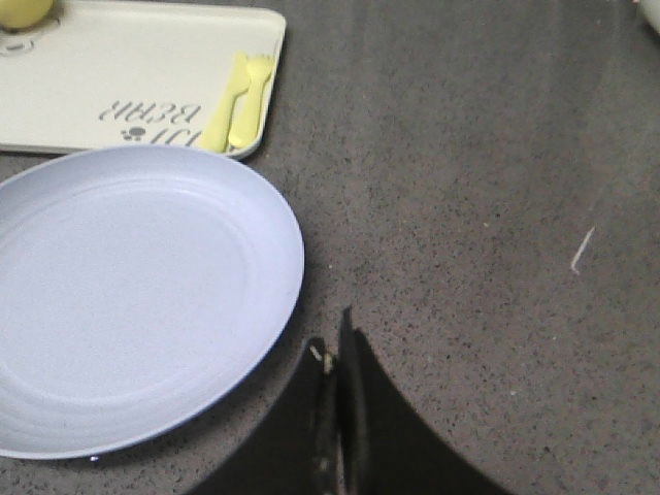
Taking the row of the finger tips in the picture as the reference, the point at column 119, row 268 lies above it.
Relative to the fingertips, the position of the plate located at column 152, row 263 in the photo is higher.
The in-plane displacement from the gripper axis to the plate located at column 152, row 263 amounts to 0.121 meters left and 0.066 meters down.
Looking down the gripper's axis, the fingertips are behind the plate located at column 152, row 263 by 0.213 meters.
